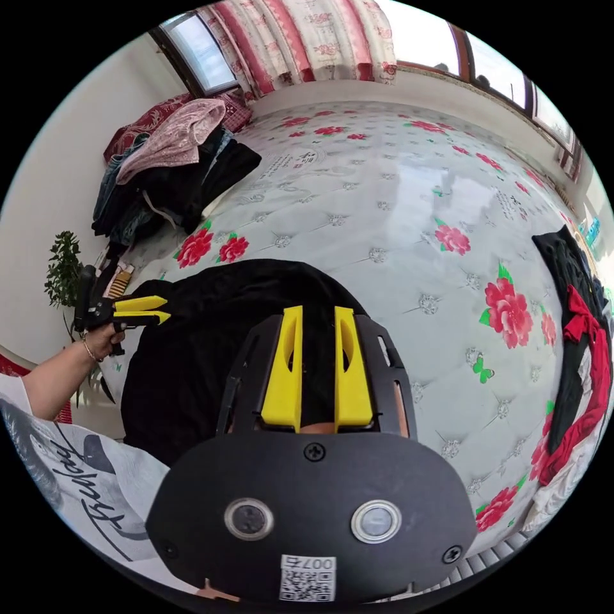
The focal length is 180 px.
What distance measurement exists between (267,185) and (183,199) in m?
0.349

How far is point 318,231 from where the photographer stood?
1.549ft

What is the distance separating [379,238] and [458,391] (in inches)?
15.82

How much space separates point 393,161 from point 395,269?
57.7cm

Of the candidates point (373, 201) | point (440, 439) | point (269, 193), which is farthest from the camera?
point (269, 193)

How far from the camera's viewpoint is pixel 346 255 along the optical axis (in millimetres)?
423

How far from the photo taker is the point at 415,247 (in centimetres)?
38.8

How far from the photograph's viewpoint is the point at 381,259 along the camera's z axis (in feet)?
1.307

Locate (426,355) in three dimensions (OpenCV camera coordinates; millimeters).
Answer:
(246, 88, 304)

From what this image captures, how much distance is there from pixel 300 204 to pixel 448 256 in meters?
0.471

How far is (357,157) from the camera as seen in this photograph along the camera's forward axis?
590 millimetres

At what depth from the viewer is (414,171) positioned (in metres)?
0.495

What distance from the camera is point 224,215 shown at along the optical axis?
24.85 inches

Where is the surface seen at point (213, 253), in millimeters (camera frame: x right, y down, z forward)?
(-317, -203, 558)

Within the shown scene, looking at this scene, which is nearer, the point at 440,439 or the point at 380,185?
the point at 440,439

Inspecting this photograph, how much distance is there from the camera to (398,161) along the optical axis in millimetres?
533

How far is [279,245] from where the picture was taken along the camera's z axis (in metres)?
0.488

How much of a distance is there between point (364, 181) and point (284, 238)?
14.58 inches

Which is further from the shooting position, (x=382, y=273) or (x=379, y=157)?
(x=379, y=157)

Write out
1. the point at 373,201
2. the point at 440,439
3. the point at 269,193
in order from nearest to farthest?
the point at 440,439, the point at 373,201, the point at 269,193

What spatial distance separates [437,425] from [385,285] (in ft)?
1.040

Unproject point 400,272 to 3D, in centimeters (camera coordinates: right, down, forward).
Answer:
(22.4, -9.2, 37.6)

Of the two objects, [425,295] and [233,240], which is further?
[233,240]
